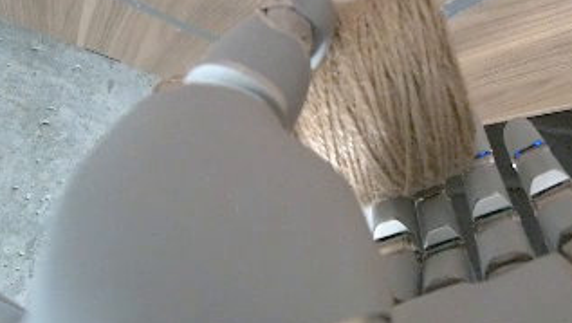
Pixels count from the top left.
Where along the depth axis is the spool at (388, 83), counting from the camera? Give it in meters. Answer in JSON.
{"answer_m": 0.123}
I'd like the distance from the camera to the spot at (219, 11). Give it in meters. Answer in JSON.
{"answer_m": 0.491}
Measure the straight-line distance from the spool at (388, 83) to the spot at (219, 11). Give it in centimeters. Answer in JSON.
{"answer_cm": 40.3}
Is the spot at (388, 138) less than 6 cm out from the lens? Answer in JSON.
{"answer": false}
